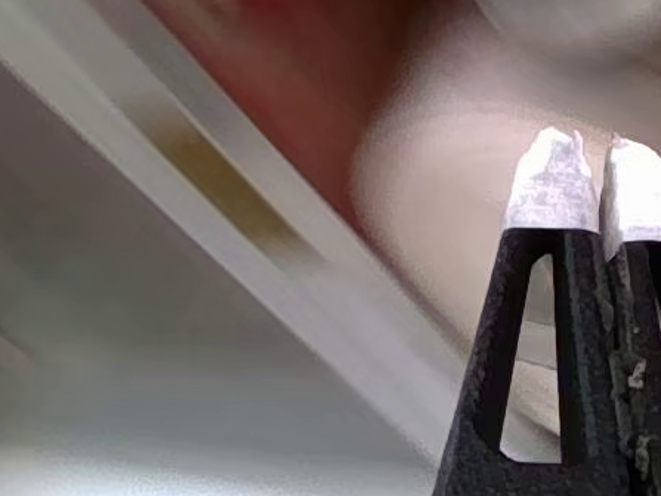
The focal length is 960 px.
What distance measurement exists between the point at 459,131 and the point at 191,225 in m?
0.137

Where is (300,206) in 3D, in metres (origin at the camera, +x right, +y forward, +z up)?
(-0.012, 0.443, 0.019)

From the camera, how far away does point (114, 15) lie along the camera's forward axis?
0.387m

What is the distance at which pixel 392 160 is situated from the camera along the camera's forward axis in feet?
1.379

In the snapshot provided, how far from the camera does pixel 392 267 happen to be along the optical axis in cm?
47.7

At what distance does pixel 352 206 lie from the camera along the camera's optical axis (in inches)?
18.34

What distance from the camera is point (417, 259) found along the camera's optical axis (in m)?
0.469

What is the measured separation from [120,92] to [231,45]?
0.058 metres

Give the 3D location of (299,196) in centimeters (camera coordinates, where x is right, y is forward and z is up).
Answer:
(-1.3, 44.4, 2.4)

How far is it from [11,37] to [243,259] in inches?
5.56

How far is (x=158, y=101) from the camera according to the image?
15.70 inches

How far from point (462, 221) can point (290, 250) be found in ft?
0.260

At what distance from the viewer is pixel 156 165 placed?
0.430 meters

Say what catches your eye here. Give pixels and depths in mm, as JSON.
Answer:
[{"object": "white rolled hose", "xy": [478, 160], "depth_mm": 402}]

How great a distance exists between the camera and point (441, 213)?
438 mm
